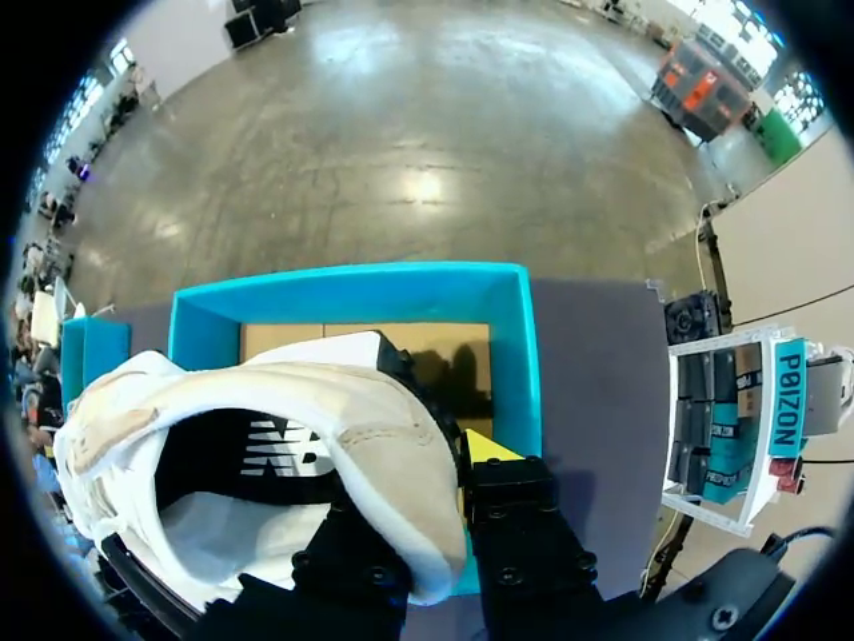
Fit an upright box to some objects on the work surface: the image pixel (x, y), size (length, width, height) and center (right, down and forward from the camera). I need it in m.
1. teal box: [207, 321]; [0.463, 0.152, 0.138]; [-0.135, 0.017, 0.278] m

